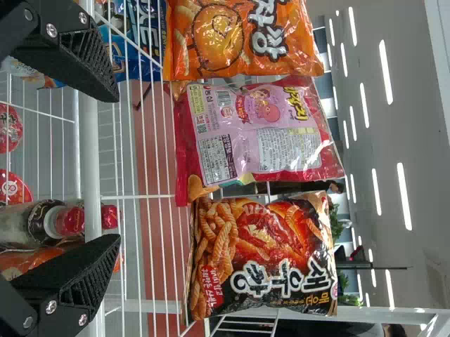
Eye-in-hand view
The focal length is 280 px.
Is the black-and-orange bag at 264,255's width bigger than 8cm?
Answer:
Yes.
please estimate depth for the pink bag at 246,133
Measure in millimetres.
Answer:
345mm.
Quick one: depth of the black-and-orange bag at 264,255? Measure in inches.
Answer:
14in.
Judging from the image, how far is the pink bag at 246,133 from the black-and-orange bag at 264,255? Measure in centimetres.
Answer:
16cm.
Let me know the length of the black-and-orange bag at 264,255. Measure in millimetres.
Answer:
192mm.
